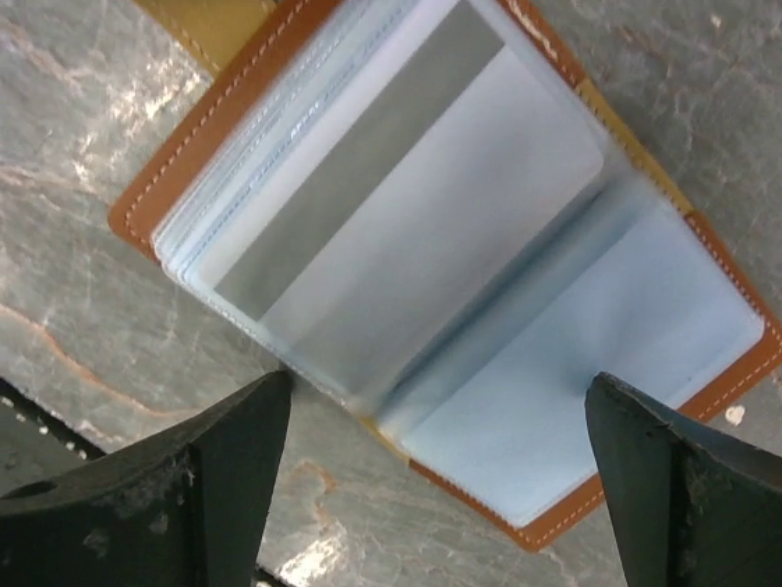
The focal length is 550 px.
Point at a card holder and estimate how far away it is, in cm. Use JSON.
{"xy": [404, 190], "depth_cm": 12.4}
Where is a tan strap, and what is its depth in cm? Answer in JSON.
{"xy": [212, 18], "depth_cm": 11.8}
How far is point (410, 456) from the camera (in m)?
0.155
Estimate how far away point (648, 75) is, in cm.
13.1
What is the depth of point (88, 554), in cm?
6.5
